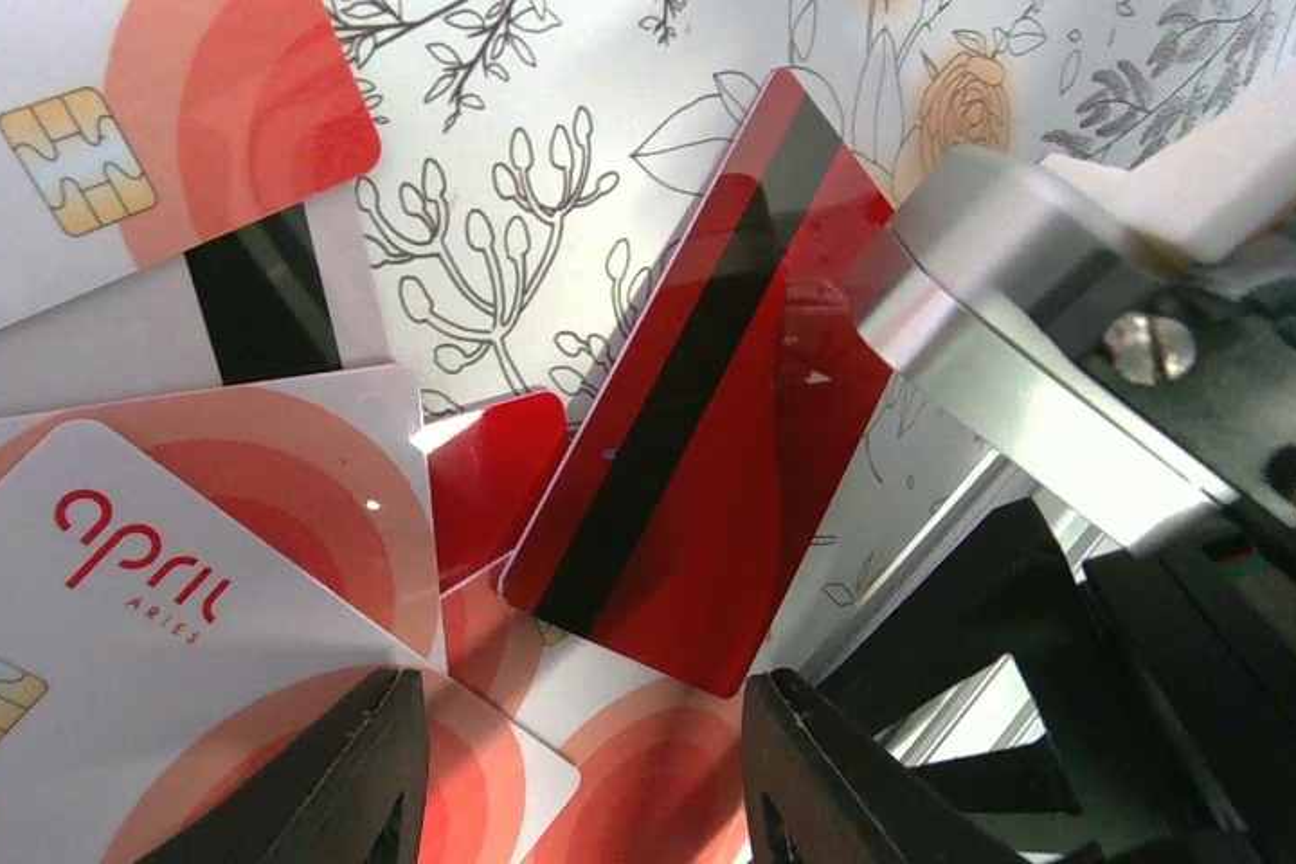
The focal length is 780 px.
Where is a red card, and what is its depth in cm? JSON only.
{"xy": [656, 562], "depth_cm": 11.7}
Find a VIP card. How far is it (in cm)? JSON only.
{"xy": [45, 139], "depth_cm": 6.8}
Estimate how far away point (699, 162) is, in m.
0.108
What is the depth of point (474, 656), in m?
0.104
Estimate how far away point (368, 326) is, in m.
0.088
